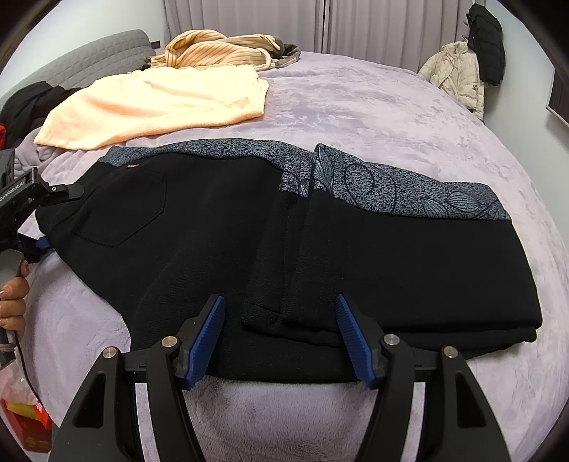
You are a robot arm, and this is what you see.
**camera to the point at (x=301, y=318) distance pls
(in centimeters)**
11.5 centimeters

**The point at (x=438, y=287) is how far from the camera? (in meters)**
0.120 meters

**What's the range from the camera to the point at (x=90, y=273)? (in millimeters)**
142 millimeters

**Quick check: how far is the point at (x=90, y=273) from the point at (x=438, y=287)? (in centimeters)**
27.9 centimeters

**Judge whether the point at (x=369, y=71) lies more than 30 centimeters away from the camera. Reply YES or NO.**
YES

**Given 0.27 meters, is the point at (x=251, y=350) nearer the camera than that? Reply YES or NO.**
YES

